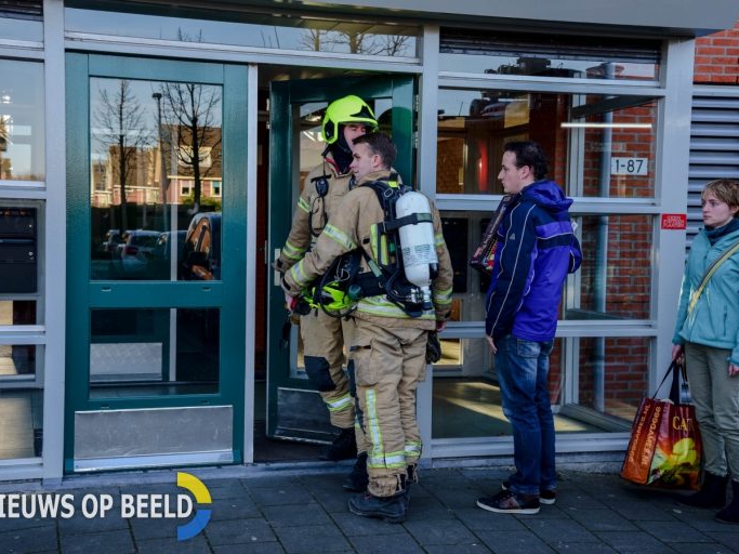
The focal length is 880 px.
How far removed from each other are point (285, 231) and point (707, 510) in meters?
3.24

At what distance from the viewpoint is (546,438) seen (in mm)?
5140

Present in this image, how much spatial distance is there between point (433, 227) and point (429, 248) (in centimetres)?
23

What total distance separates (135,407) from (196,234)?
1105 mm

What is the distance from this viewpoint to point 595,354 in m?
6.29

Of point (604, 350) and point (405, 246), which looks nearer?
point (405, 246)

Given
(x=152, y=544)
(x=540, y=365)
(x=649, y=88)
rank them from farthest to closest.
(x=649, y=88), (x=540, y=365), (x=152, y=544)

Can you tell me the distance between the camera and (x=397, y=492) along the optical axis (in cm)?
474

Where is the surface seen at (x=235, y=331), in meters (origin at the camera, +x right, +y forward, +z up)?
(-0.83, 5.41, -0.34)

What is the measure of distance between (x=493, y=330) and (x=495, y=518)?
105cm

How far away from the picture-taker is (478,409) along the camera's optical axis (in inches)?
238

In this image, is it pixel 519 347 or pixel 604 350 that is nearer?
pixel 519 347

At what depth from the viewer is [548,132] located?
6170 millimetres

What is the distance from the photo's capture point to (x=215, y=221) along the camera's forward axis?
5.40m

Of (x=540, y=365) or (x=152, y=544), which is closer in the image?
(x=152, y=544)

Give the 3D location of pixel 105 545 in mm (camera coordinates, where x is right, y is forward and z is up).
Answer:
(-1281, 4245, -1305)

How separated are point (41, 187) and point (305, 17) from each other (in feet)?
6.16

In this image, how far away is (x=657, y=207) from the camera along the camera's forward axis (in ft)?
19.9

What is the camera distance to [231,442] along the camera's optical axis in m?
5.45

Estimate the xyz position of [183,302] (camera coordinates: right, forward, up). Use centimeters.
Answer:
(-113, 530, -15)

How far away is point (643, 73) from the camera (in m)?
6.10

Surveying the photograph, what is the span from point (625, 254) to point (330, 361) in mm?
2302

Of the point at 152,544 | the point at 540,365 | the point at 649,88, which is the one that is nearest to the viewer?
the point at 152,544
